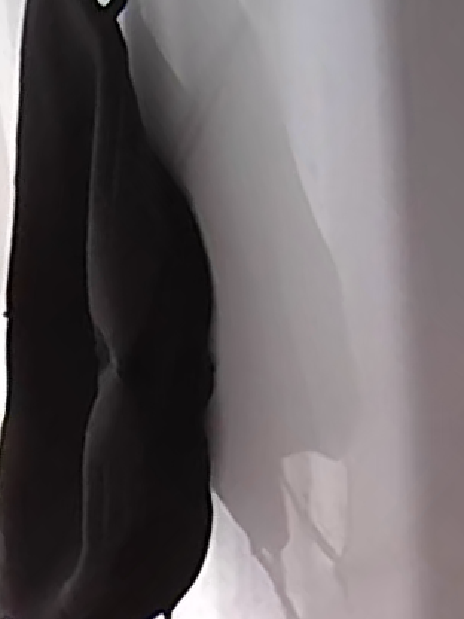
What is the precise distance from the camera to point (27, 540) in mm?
318

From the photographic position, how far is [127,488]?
0.283 metres

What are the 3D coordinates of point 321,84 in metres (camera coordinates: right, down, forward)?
(0.024, -0.060, 0.247)

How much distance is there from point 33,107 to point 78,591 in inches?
6.11

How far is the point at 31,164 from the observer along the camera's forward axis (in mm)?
298

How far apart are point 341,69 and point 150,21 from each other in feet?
0.251

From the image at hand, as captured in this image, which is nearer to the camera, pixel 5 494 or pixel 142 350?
pixel 142 350

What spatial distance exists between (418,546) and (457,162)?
1.127ft

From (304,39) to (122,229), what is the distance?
0.246 feet

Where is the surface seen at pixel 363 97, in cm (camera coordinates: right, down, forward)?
(3.4, -5.5, 23.7)

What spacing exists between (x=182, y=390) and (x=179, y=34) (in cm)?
11.1

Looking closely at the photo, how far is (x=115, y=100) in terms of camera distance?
0.865 ft

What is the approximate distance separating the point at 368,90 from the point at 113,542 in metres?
0.158

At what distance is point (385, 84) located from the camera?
0.759 ft

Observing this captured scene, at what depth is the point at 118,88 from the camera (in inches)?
10.41

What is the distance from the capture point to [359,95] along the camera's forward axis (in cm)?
23.8

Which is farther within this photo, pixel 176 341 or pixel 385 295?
pixel 176 341

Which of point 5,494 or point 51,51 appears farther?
point 5,494

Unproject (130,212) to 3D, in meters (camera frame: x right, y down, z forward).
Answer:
(-0.030, -0.029, 0.271)

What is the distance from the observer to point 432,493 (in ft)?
0.896

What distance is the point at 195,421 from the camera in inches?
11.85
